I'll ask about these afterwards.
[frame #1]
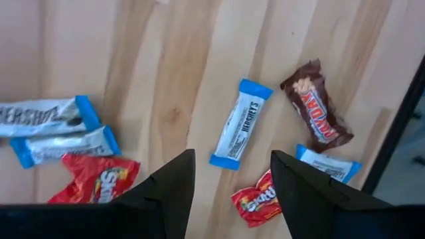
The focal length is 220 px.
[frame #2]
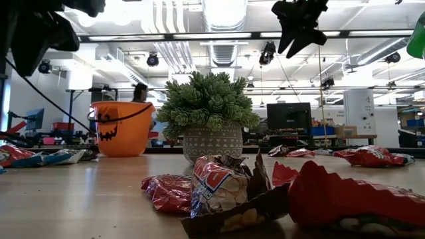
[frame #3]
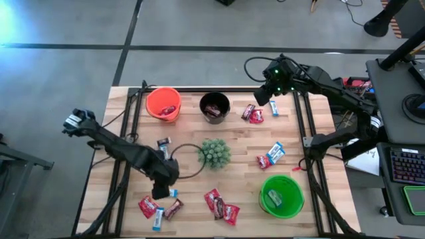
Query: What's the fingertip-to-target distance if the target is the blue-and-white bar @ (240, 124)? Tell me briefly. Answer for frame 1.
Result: Measured at the fingertips, my distance to the blue-and-white bar @ (240, 124) is 10.8 centimetres.
